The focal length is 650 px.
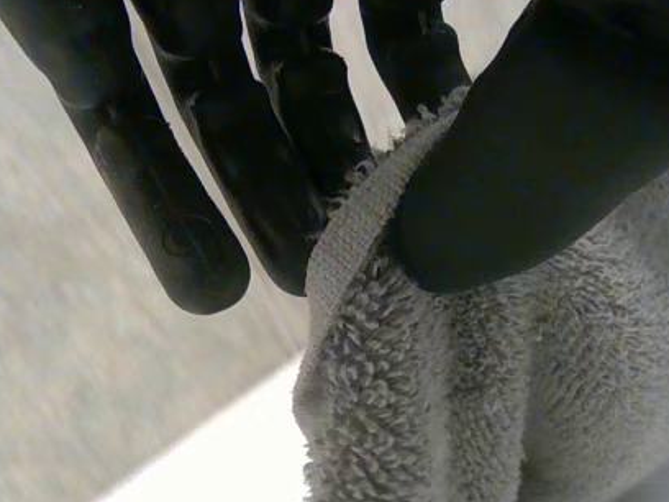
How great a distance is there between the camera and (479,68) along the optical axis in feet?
2.723

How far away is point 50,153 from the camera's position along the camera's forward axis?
0.636 meters

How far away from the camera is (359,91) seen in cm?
76.3

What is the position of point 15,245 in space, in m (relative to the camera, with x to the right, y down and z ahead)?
(-0.298, -0.004, 0.625)

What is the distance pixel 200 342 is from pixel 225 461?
0.143 metres

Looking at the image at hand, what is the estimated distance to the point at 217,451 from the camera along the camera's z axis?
0.626m

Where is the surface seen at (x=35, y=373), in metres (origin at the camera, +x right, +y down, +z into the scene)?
(-0.287, 0.119, 0.631)

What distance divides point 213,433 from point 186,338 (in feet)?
0.342

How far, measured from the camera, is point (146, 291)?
0.672 meters

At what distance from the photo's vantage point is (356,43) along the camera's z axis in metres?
0.759

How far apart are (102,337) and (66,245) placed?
3.79 inches

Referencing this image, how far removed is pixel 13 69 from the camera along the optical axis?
2.047 feet

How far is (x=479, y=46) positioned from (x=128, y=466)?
2.124 ft

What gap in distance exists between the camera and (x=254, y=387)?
0.715 m

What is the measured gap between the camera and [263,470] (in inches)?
21.96

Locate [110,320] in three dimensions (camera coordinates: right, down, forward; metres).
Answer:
(-0.224, 0.071, 0.659)
